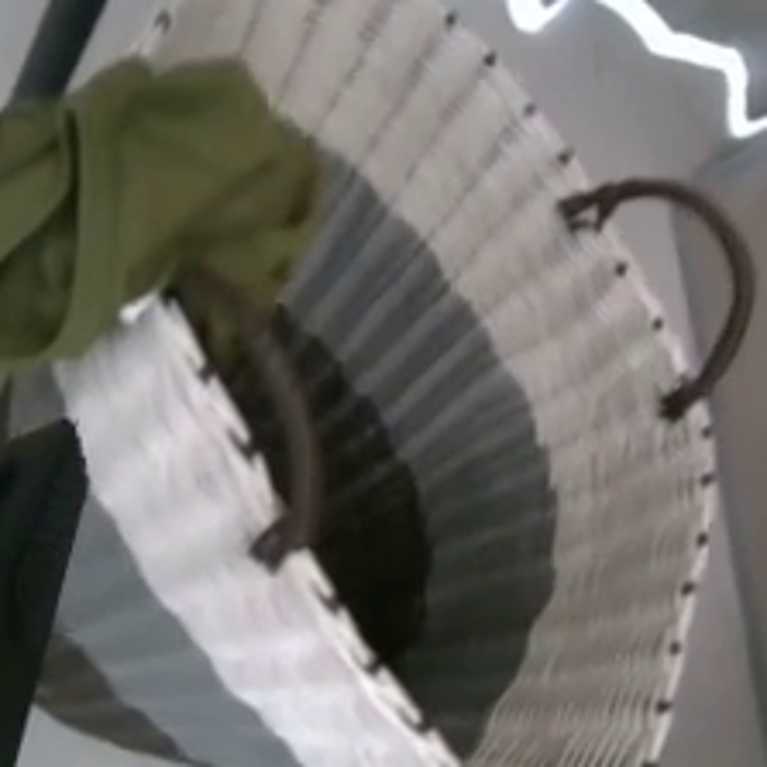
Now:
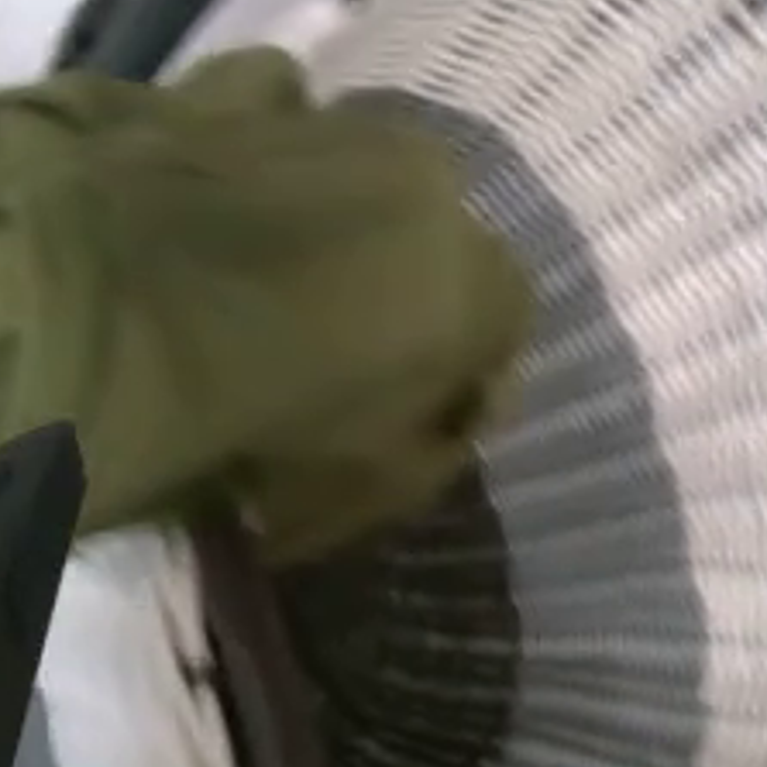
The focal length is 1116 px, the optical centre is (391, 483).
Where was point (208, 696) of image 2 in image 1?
[214, 382]
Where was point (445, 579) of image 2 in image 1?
[346, 460]
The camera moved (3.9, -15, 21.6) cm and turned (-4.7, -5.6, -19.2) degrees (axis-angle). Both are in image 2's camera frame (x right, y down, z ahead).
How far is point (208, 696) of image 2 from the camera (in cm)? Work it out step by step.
Same point in image 1: (214, 382)
Lens distortion: small
With the camera's turn undone = (214, 382) rotated by (4.7, 5.6, 19.2) degrees = (379, 257)
Disparity in y = 257 - 696 = -439 px
Pixels from centre = 257 - 483 = -226 px
Depth = (focal length * move down - pixels from centre * move ahead) / disparity = (1116 * (-15) - (-226) * 21.6) / (-439) = (-16740 - (-4881.6)) / (-439) = -11858.4 / (-439) = 27.0 cm
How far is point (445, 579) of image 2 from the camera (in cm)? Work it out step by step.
Same point in image 1: (346, 460)
Lens distortion: small
With the camera's turn undone = (346, 460) rotated by (4.7, 5.6, 19.2) degrees = (479, 374)
Disparity in y = 374 - 579 = -205 px
Pixels from centre = 374 - 483 = -109 px
Depth = (focal length * move down - pixels from centre * move ahead) / disparity = (1116 * (-15) - (-109) * 21.6) / (-205) = (-16740 - (-2354.4)) / (-205) = -14385.6 / (-205) = 70.2 cm
